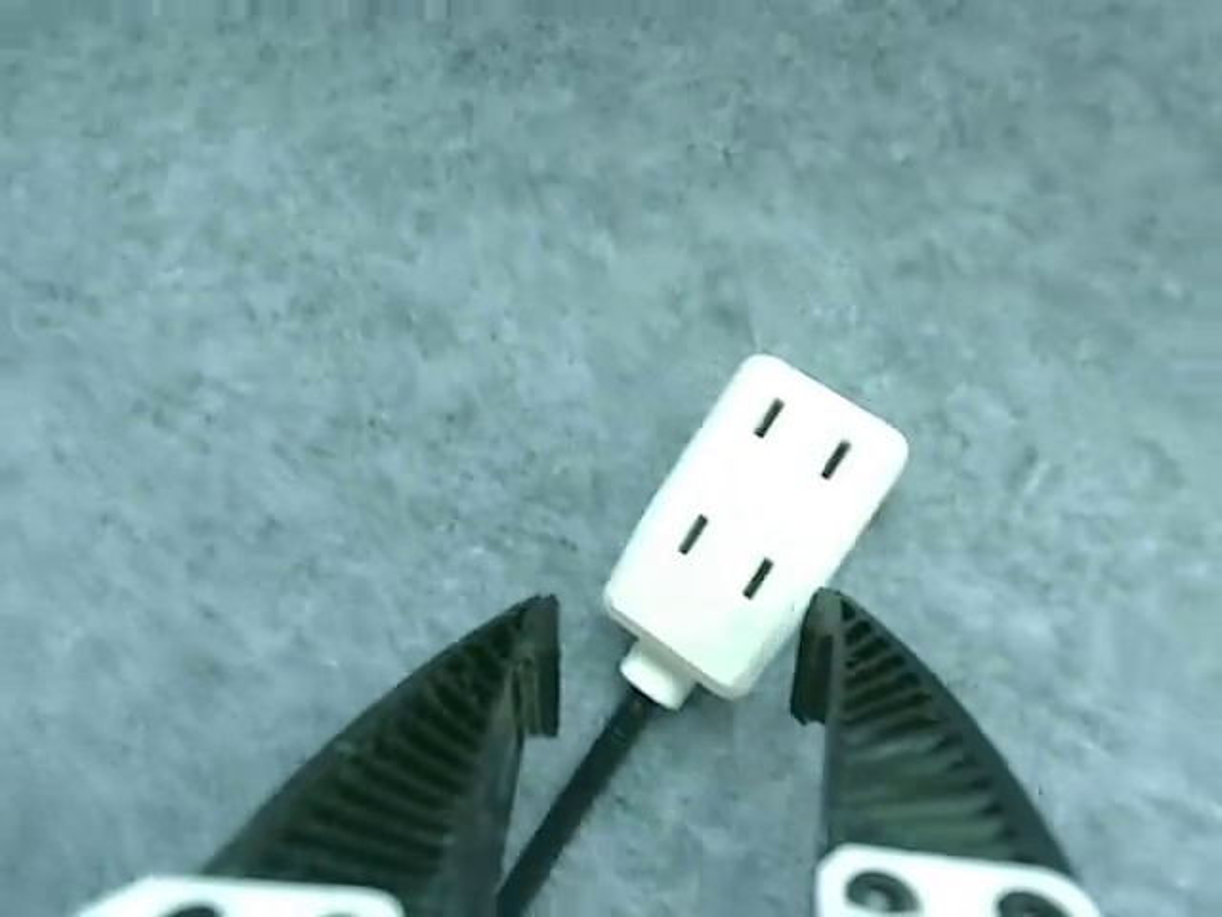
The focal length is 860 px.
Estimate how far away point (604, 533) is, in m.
0.155
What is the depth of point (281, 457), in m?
0.169
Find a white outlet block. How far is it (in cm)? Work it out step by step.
Pixel: (760, 520)
Edges: (642, 692), (836, 394)
Apparent span = √((836 - 642)² + (692 - 394)²) = 356 px
True span ≈ 5.6 cm
Distance = focal length × true span / apparent span = 860 × 5.6 / 356 = 13.5 cm
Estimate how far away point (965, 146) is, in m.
0.162
